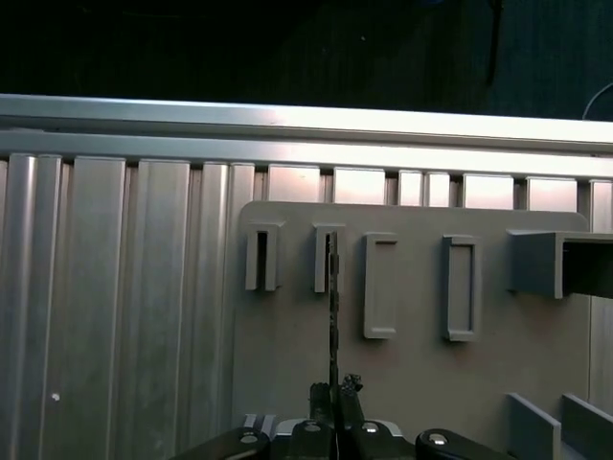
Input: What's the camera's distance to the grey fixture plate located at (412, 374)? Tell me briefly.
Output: Looks like 221 mm.
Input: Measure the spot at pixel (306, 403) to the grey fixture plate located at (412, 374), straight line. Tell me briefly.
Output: Approximately 64 mm.
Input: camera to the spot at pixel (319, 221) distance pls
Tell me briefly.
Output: I'd say 222 mm.
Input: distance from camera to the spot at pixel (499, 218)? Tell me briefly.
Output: 225 mm.
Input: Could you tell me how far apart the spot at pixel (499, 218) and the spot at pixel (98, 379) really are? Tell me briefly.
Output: Straight line: 257 mm.
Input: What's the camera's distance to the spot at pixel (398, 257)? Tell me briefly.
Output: 222 mm.
